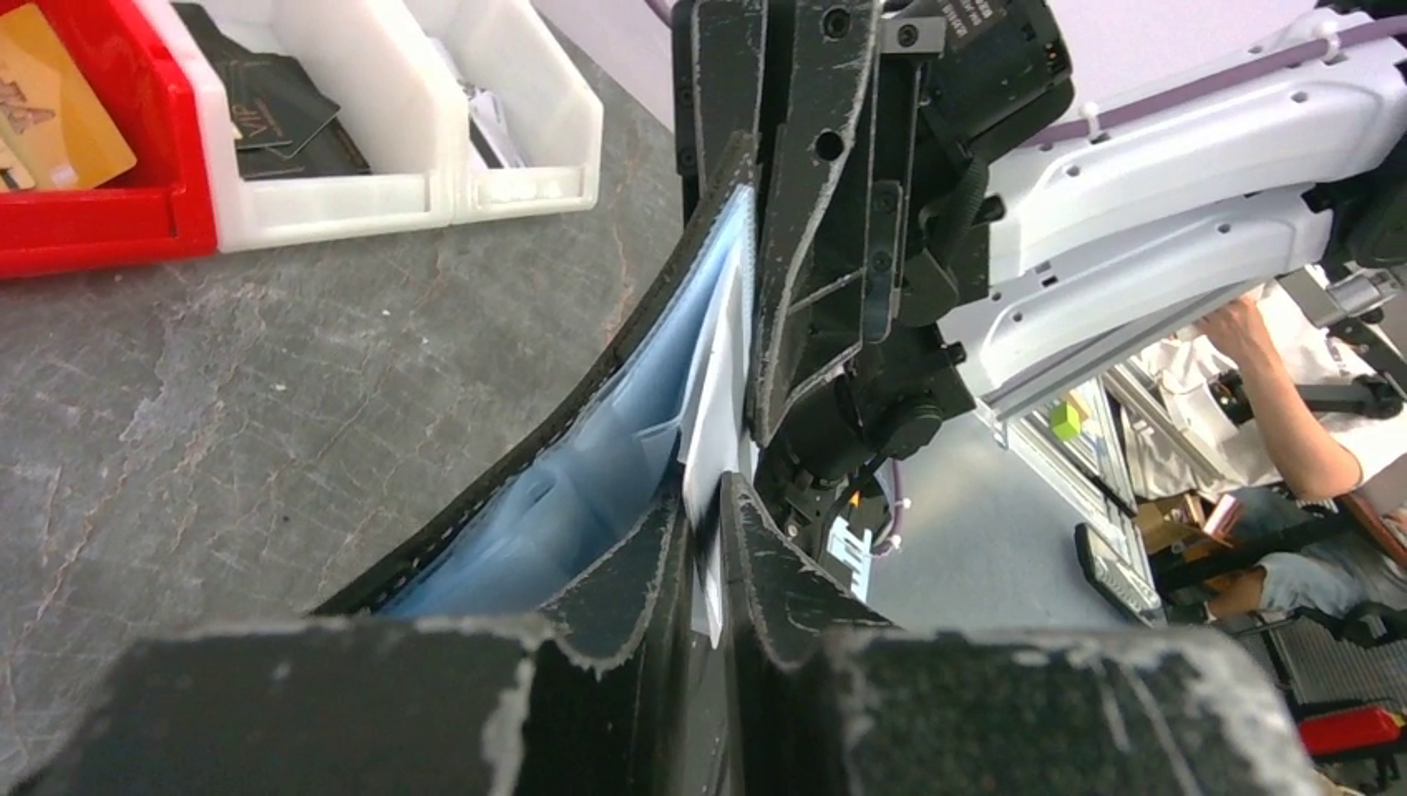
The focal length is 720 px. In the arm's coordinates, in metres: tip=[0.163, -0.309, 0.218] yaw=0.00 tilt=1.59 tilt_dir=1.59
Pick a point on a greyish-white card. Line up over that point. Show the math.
Greyish-white card: pixel (717, 398)
Where the gripper would land: (394, 736)
Gap right in the picture ≈ -0.010 m (measured parallel to the ground, though from here the point appears right of the landing spot)
Gap up in the picture ≈ 0.008 m
Picture right, in the arm's axes = (cos(yaw), sin(yaw)) = (cos(0.00), sin(0.00)) = (1.000, 0.000)
Picture up, in the arm's axes = (-sin(yaw), cos(yaw)) = (0.000, 1.000)
Move = gap right × picture right + gap up × picture up = -0.010 × (1.000, 0.000) + 0.008 × (0.000, 1.000) = (-0.010, 0.008) m
Target = tip + move = (0.163, -0.309) + (-0.010, 0.008) = (0.153, -0.301) m
Distance to move = √((-0.010)² + 0.008²) = 0.013 m
Lined up before the move (within 0.02 m)? 0.013 < 0.02, so yes
